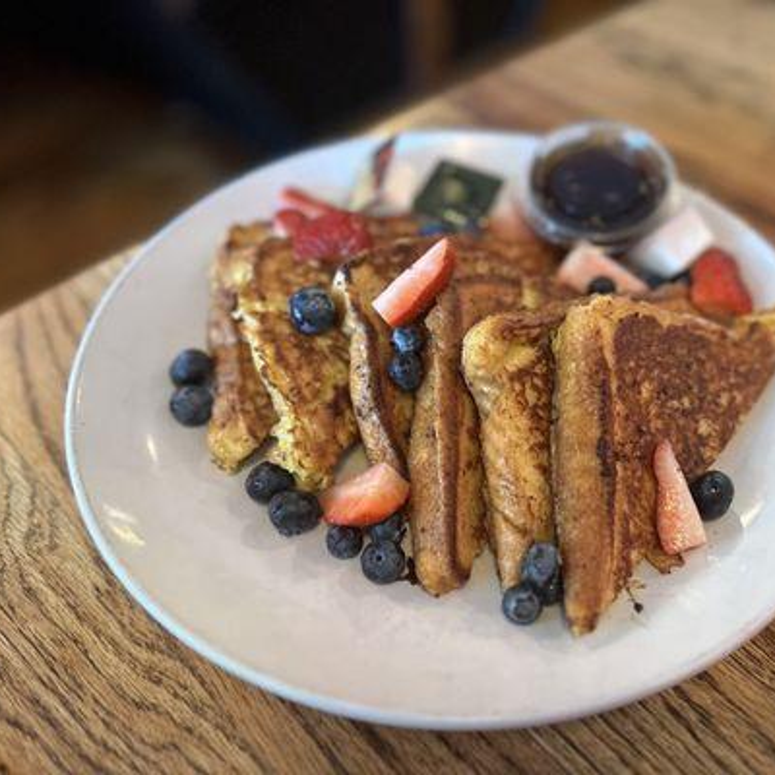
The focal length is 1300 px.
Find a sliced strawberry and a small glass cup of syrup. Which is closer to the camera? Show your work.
Sliced strawberry: at (675, 504), depth ≈ 42.8 cm
Small glass cup of syrup: at (599, 185), depth ≈ 53.9 cm
Comparison: 42.8 < 53.9
Answer: sliced strawberry
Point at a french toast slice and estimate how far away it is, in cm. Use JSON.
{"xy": [638, 413], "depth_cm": 43.8}
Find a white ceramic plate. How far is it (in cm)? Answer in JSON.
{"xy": [403, 626], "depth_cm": 40.9}
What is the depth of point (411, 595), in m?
0.42
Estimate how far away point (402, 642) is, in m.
0.40
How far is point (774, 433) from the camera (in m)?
0.46
